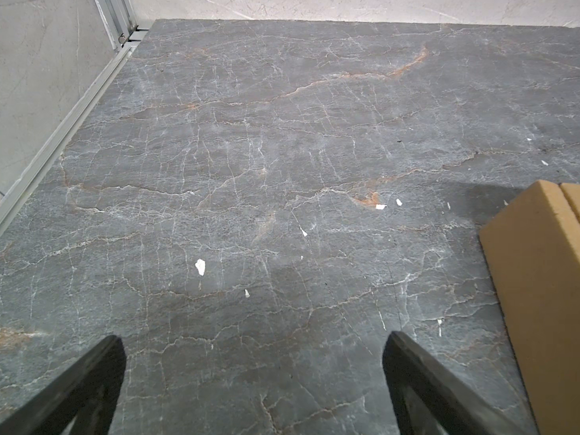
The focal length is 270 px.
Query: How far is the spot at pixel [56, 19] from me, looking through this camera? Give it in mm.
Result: 259
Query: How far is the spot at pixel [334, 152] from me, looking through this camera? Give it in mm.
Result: 222
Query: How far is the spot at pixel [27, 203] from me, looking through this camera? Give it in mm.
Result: 179
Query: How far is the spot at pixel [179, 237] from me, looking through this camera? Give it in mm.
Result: 172
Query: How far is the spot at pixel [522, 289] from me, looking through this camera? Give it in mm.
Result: 156
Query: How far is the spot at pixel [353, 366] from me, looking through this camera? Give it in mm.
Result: 145
